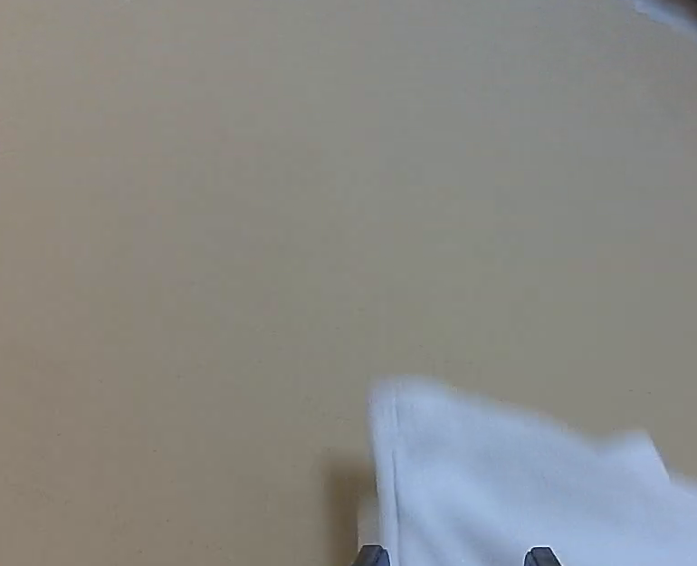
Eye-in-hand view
[request] Depth estimate for the tan worktop near x=118, y=229, please.
A) 67 inches
B) 39 inches
C) 13 inches
D) 23 inches
[reply] C
[request] In this picture, how far from the camera is the spot at x=101, y=143?
A) 8 inches
B) 15 inches
C) 4 inches
[reply] B
[request] The spot at x=62, y=106 closer than 33 inches to the lens?
A) Yes
B) No
[reply] A
[request] What's the camera depth reading for the spot at x=119, y=215?
A) 27 inches
B) 53 inches
C) 105 inches
D) 13 inches
[reply] D
[request] How far into the scene is the spot at x=227, y=350, counting from the camera?
A) 4 inches
B) 7 inches
C) 12 inches
[reply] C
[request] How far does the spot at x=50, y=256 lie from the point of view of this shot?
A) 20 inches
B) 12 inches
[reply] B
[request] What's the camera depth reading for the spot at x=486, y=170?
A) 53 inches
B) 31 inches
C) 11 inches
D) 19 inches
[reply] D
[request] Checking: how far is the spot at x=183, y=450 from my camera right now?
A) 3 inches
B) 10 inches
C) 5 inches
[reply] B
